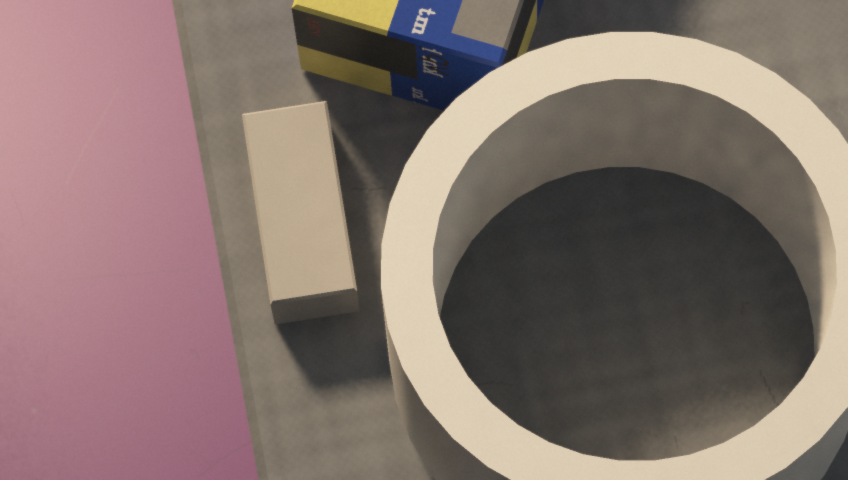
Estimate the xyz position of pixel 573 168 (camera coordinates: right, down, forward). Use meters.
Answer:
(0.031, -0.015, 0.679)

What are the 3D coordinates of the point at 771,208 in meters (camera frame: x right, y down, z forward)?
(0.070, -0.006, 0.665)

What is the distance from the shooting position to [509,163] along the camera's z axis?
2.157 feet

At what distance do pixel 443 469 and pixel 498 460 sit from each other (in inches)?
1.35

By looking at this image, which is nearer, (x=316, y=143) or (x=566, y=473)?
(x=566, y=473)

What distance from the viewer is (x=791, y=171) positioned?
2.096 ft

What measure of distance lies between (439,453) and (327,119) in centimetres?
7.8

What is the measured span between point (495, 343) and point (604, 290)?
25 mm

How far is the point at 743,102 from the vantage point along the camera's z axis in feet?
2.081

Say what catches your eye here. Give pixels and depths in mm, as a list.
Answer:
- block (300, 212): 665 mm

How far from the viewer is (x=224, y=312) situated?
1.574 meters

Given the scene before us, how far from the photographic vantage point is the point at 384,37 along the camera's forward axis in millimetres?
658

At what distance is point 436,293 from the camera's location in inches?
25.70

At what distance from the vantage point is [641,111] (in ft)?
2.140

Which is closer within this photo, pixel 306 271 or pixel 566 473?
pixel 566 473

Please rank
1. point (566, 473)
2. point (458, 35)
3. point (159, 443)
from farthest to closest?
1. point (159, 443)
2. point (458, 35)
3. point (566, 473)

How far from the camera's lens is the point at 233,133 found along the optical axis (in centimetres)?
68.6

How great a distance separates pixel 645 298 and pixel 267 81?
9.1cm
